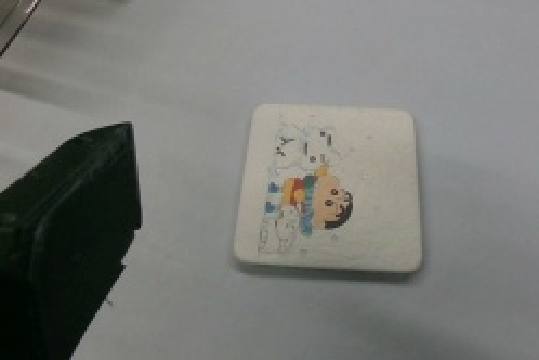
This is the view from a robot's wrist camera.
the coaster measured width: 0.06 m
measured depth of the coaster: 0.15 m
